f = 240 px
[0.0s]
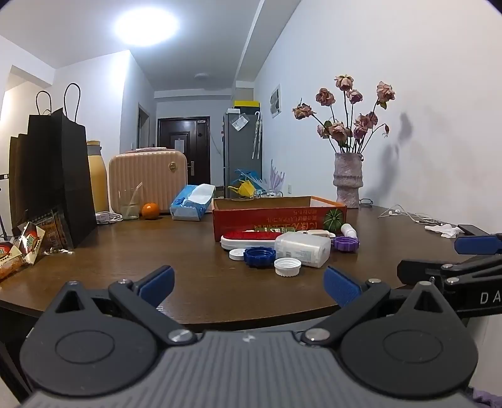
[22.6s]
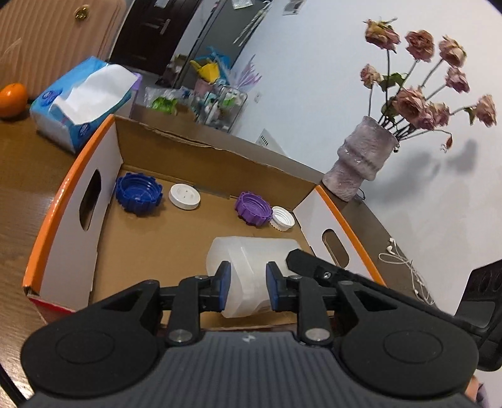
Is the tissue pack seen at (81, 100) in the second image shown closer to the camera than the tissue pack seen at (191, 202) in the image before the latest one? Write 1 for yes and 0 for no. 1
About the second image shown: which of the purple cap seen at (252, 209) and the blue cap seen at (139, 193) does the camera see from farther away the purple cap
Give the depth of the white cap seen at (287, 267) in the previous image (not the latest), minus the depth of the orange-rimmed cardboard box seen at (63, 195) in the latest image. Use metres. 0.218 m
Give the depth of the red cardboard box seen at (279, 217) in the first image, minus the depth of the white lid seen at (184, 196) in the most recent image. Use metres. 0.242 m
